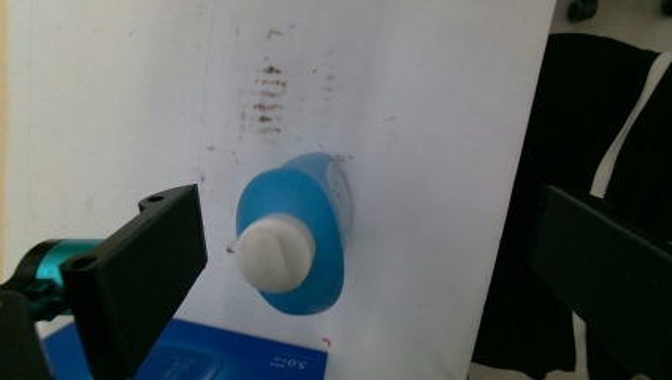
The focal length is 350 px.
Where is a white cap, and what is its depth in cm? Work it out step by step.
Location: (276, 243)
Edges: (241, 271), (311, 236)
Span in the image = sqrt((311 - 241)**2 + (271 - 236)**2) = 78 px
Real span ~ 3.2 cm
Depth = focal length * real span / span in the image = 350 * 3.2 / 78 = 14.4 cm
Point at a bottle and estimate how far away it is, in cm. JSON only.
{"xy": [295, 205], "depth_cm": 16.2}
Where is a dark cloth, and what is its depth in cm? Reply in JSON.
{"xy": [596, 67], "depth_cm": 40.4}
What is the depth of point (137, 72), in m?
0.336
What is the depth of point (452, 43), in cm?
31.1
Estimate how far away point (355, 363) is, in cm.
35.5
